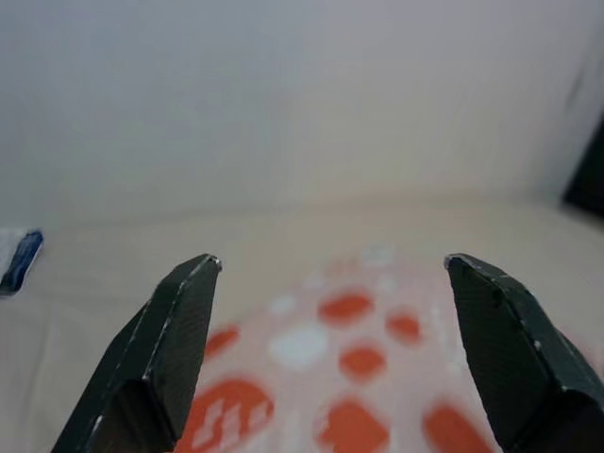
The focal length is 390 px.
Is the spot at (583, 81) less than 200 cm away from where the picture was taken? yes
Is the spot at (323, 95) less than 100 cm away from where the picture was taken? yes
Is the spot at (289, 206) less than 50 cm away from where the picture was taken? no
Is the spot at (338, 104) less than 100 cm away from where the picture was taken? yes
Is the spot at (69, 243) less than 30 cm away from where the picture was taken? no
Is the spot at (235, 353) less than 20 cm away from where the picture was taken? no
